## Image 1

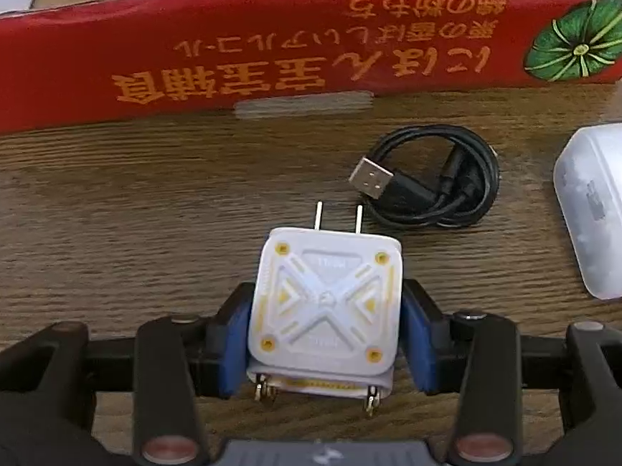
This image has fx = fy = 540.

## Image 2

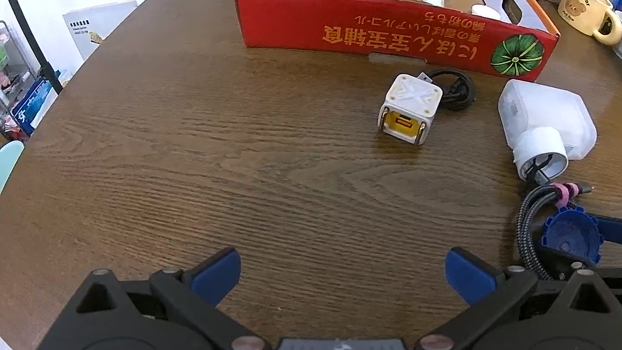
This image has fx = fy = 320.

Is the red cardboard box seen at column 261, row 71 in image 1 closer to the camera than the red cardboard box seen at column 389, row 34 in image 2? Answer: Yes.
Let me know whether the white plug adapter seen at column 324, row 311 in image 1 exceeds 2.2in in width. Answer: No.
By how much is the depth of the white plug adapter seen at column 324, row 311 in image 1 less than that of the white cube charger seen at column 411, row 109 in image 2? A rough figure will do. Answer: 4in.
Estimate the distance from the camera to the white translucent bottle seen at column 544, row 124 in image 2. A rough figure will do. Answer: Around 9in.
